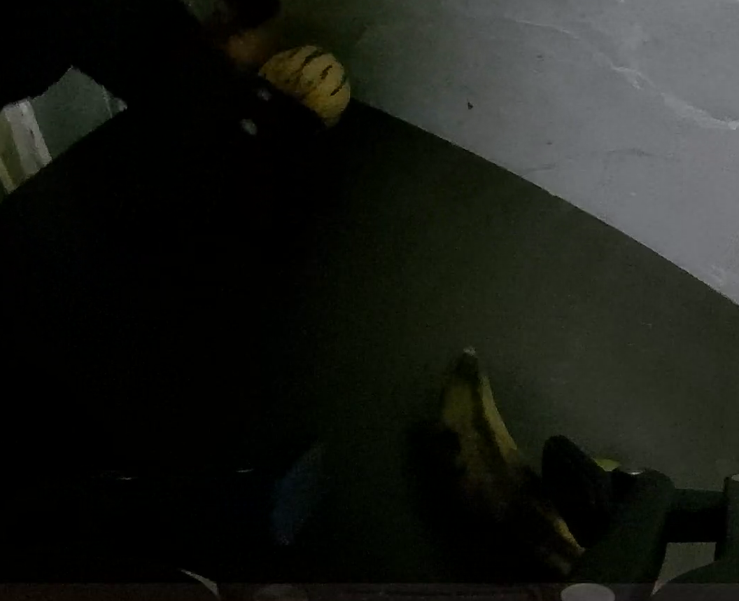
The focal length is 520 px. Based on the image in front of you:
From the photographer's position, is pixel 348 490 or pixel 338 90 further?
pixel 338 90

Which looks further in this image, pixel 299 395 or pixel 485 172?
pixel 485 172

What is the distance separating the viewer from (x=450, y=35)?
23.5 centimetres

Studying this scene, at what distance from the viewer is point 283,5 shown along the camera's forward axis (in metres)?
0.281

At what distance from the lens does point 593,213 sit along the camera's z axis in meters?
0.253

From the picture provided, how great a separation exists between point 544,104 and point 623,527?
212 millimetres

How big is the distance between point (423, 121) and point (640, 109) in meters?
0.122

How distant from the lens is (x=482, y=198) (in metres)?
0.255

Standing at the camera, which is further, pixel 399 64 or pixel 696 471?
pixel 399 64

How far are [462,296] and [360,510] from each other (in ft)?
0.326

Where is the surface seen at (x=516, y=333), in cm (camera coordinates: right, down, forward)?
(6.0, 1.3, 21.0)

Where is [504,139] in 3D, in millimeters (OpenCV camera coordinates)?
(68, -84, 258)

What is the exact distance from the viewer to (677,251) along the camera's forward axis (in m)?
0.233

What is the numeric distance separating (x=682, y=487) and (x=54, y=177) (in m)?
0.350

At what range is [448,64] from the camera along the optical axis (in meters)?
0.248

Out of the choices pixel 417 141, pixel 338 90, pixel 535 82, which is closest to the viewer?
pixel 535 82

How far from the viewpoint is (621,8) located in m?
0.175

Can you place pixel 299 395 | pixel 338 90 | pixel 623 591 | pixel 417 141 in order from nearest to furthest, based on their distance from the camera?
pixel 623 591, pixel 299 395, pixel 338 90, pixel 417 141

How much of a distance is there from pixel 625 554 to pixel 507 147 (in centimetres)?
23.5

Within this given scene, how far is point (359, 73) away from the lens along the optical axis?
0.287 meters

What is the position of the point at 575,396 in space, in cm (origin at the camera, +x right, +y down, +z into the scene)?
(8.1, 3.8, 19.3)

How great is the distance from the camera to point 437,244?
0.775 feet
